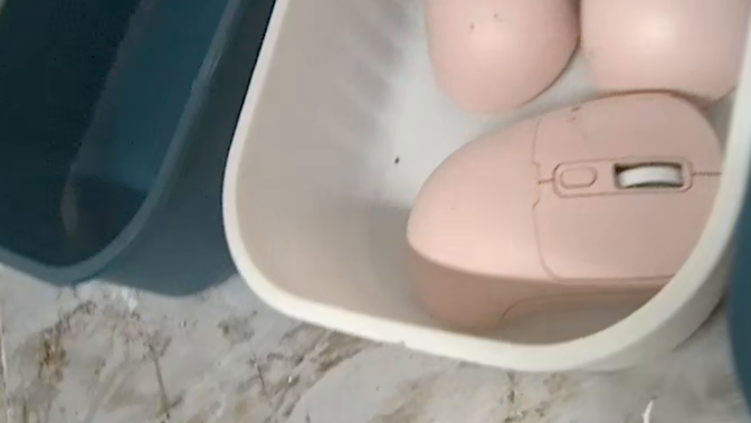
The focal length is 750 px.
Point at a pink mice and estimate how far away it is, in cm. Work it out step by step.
Location: (562, 215)
Opposite edges: (550, 112), (580, 305)
Size in the image = √((580 − 550)² + (305 − 112)²) = 195 px
Actual size ≈ 5.6 cm
Depth = focal length × actual size / size in the image = 750 × 5.6 / 195 = 21.5 cm
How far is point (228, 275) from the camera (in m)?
0.323
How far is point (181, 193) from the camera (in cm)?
27.0
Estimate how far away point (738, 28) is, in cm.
22.2
